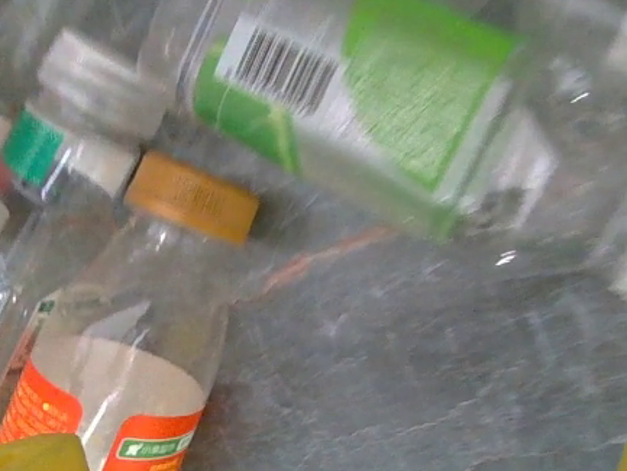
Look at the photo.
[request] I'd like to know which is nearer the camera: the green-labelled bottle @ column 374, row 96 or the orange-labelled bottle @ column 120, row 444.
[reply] the green-labelled bottle
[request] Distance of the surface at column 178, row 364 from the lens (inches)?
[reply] roughly 7.2 inches
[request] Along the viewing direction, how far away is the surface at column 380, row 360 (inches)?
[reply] roughly 7.5 inches
